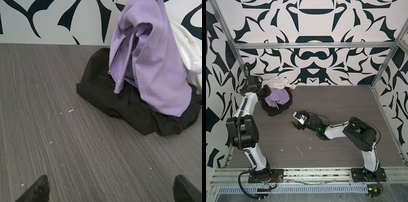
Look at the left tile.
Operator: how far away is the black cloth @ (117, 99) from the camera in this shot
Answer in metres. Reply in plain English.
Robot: Approximately 0.282 meters.
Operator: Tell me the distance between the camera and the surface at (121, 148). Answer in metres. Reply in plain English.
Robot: I'd estimate 0.246 meters.
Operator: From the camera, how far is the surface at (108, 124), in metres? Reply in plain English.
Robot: Around 0.278 meters.
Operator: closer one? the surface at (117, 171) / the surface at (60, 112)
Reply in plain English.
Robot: Pretty sure it's the surface at (117, 171).
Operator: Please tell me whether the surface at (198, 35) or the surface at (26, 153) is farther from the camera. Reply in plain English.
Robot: The more distant is the surface at (198, 35).
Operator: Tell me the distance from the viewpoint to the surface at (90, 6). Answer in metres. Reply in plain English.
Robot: I'd estimate 0.481 meters.
